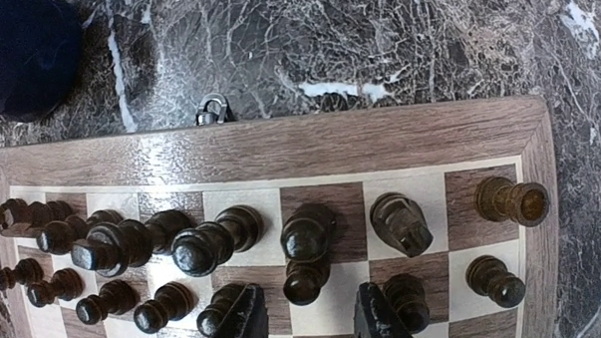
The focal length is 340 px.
Vertical offset of the board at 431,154 w.r.t. gripper axis, end-effector frame. Report lengths in mm. Tell me briefly.
Move 26 mm up.
Ignoring left-right and up-down, how far ahead of the fingers along the gripper's axis is the board (mm)? Tell me briefly.
Something like 43 mm.
What's the horizontal offset of the board from the tool tip in this view (mm)? Tell me briefly.
Should be 44 mm to the right.
Q: how far are the fingertips from the dark pawn at 490,279 (mm)? Tell me briefly.
Distance is 62 mm.
